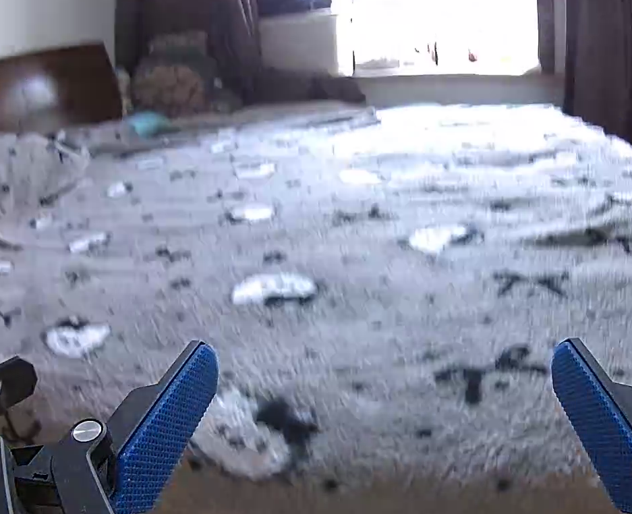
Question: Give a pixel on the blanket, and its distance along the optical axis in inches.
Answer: (382,245), 19.8 inches

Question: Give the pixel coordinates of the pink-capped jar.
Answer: can't see any pink-capped jar

